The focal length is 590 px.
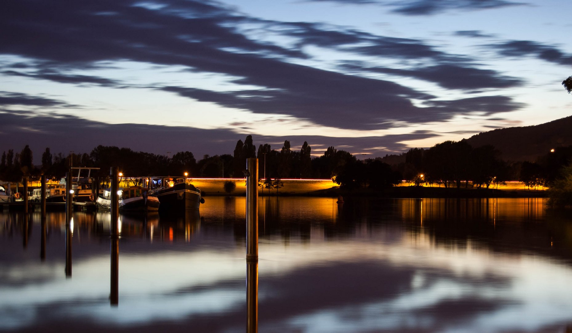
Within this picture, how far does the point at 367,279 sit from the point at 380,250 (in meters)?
6.87

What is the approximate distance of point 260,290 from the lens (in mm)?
13766

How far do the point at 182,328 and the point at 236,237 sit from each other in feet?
55.1

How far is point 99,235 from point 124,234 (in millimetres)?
1131

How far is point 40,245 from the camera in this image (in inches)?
899

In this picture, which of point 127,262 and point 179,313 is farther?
point 127,262

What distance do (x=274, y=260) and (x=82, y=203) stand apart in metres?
40.0

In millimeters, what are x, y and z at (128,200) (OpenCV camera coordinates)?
(-13273, 2841, 49969)

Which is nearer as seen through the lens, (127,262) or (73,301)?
(73,301)

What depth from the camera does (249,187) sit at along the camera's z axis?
28.0 ft

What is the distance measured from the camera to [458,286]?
1414 centimetres

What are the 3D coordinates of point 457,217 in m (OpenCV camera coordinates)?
(12.65, 3.77, 43.62)

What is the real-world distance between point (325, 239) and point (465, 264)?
888 cm

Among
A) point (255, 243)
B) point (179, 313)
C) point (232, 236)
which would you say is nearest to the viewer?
point (255, 243)

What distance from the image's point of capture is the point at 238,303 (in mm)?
12039

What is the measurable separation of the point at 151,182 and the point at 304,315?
5578cm

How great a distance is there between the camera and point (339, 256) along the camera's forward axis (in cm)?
2002

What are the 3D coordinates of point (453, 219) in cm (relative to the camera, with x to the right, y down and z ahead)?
(1165, 369, 4122)

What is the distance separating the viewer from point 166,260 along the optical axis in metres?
18.8

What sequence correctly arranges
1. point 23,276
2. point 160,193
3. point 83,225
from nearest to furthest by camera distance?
1. point 23,276
2. point 83,225
3. point 160,193

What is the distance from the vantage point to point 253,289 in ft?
28.8

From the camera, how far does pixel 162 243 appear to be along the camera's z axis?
24.3m

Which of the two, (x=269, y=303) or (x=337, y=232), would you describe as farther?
(x=337, y=232)
